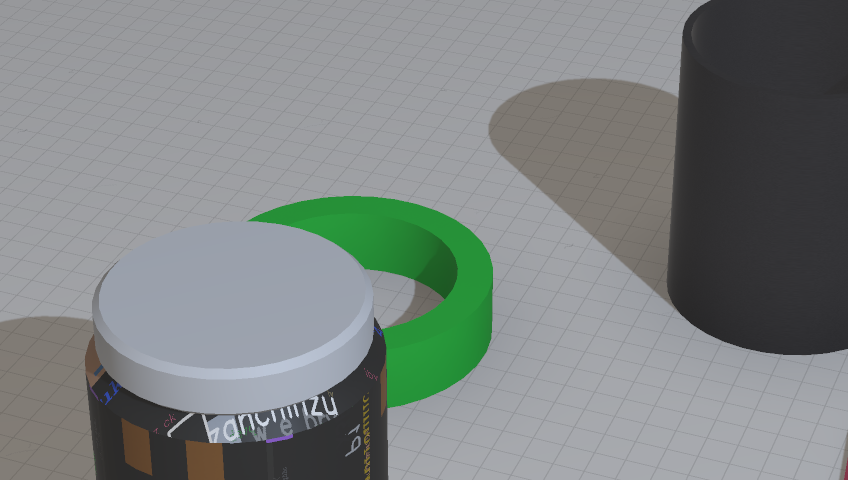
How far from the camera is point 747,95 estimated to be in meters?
0.756

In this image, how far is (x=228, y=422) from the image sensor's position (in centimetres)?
60.2

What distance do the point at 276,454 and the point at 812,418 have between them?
237 mm

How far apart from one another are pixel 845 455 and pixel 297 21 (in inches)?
14.53

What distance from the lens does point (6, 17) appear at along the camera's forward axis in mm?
1024

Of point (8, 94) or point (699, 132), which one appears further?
point (8, 94)

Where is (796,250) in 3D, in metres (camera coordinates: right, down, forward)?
(0.126, 0.004, 0.780)

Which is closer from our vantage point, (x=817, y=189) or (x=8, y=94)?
(x=817, y=189)

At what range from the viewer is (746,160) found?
769mm

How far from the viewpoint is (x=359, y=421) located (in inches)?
24.43

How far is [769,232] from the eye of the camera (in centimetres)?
77.9

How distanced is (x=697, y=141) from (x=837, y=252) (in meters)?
0.060

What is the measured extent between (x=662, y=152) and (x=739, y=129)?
0.517 feet

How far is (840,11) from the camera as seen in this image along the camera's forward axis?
0.818 meters

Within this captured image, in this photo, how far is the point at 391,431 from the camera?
0.766m

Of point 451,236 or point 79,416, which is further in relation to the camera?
point 451,236

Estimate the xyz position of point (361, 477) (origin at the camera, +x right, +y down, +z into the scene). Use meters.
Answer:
(-0.017, 0.065, 0.631)
